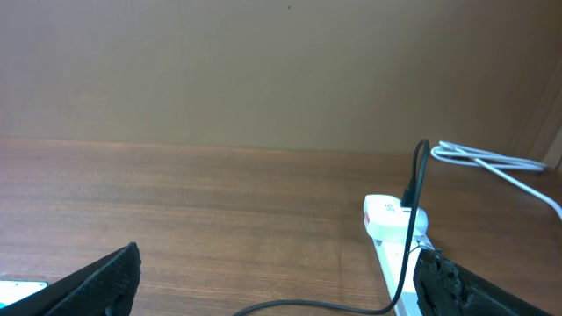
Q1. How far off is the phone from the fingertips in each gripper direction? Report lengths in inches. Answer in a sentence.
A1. Reaching the phone means the fingers travel 10.8 inches to the left, 7.0 inches down and 5.4 inches forward.

